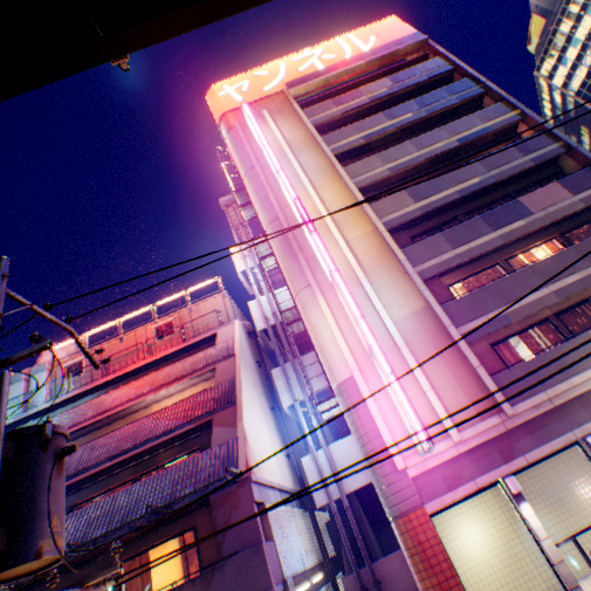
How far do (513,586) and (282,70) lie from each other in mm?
31459

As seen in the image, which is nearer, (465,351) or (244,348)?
(465,351)

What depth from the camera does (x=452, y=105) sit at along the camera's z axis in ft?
66.8

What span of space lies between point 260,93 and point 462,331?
2097 cm

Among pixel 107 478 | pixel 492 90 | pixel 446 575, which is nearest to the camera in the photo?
pixel 446 575

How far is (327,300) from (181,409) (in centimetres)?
797

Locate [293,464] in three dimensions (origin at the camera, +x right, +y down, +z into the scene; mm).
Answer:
(-45, 8320, 19493)

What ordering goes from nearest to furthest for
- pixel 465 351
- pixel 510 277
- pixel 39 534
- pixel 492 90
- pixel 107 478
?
pixel 39 534, pixel 465 351, pixel 510 277, pixel 107 478, pixel 492 90

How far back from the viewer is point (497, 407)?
12.5m

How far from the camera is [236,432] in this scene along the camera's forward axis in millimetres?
14509

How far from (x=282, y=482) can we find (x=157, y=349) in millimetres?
11997

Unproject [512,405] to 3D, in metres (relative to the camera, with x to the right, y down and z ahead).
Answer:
(7.21, 3.59, 12.34)

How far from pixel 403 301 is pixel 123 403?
14.6 m

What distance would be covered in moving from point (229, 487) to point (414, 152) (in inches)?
682

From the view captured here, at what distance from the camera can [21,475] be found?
16.7ft

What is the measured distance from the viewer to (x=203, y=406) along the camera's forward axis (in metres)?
16.7

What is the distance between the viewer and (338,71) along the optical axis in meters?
23.6

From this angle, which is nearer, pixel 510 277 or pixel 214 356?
pixel 510 277

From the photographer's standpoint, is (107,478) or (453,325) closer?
(453,325)

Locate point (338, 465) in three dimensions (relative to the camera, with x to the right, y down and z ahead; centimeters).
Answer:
(202, 757, 1749)

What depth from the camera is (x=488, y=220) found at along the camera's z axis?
1597 centimetres

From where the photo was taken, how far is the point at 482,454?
1206 centimetres

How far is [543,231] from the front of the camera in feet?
54.6
